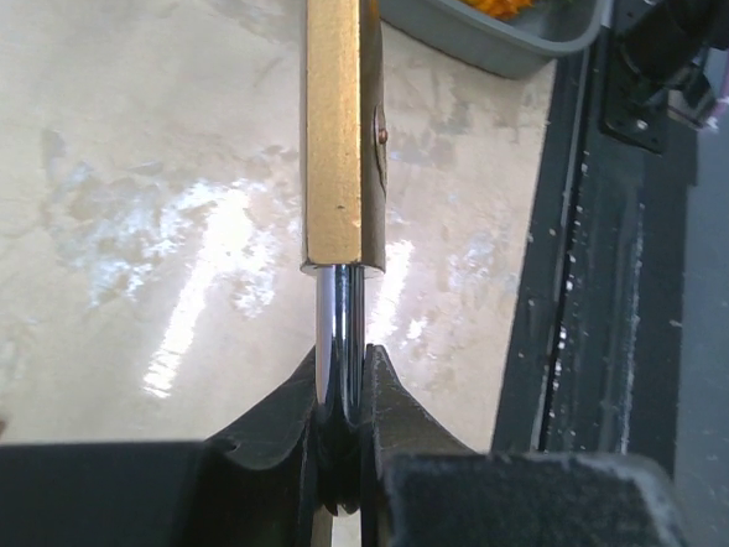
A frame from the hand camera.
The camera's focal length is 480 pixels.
Question: Give me the depth of point column 52, row 342. In centimetres, please. Return JSON.
Answer: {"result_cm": 27.2}

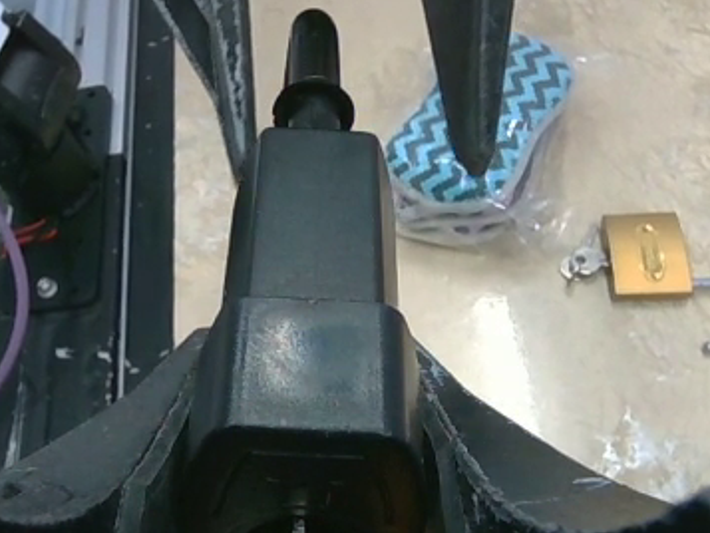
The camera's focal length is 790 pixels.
Question: Give me the depth of point column 54, row 333. In centimetres, please. Return JSON.
Answer: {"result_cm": 52.0}

